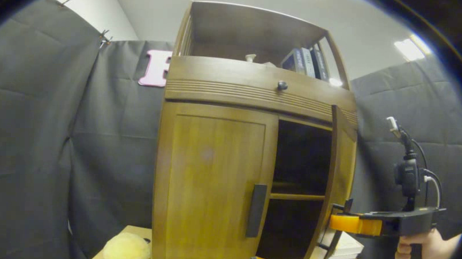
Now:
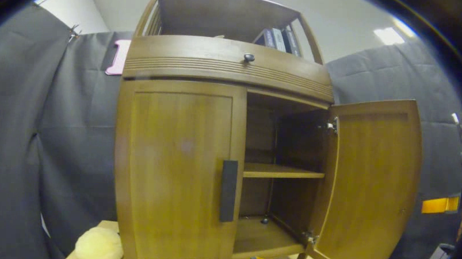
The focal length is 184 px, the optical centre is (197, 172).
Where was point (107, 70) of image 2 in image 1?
[140, 81]
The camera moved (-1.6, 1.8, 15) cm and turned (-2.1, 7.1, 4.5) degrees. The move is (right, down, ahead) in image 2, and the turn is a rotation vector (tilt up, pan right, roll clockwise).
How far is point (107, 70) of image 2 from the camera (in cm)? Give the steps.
In image 1: (140, 81)
Lens distortion: too large to triangulate
Depth by eye ≈ 89.3 cm
